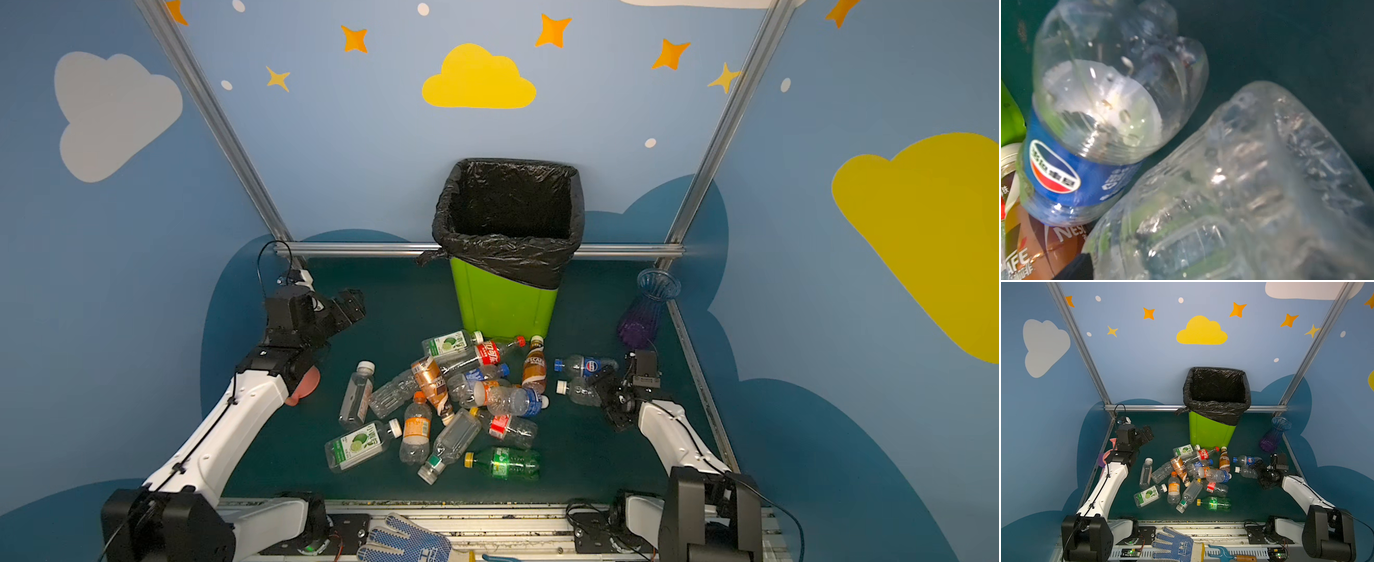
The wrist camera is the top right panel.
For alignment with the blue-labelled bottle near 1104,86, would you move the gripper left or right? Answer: left
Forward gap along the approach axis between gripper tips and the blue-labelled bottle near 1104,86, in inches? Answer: around 0.5 in
